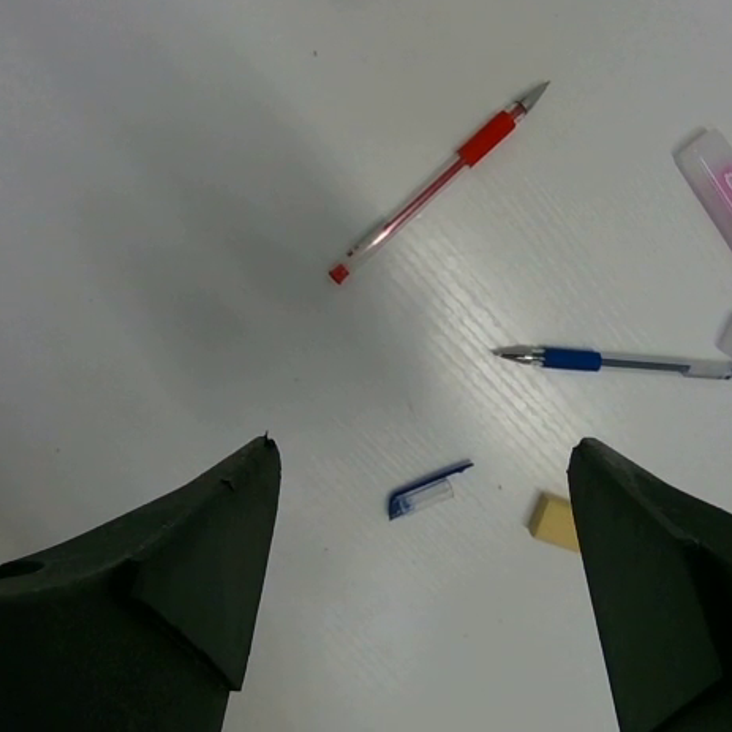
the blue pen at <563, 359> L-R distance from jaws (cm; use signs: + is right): 6.8
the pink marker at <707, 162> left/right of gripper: right
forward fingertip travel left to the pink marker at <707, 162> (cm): 19.1
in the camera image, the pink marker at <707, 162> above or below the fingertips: above
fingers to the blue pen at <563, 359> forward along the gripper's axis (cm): 12.4
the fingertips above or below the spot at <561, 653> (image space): above
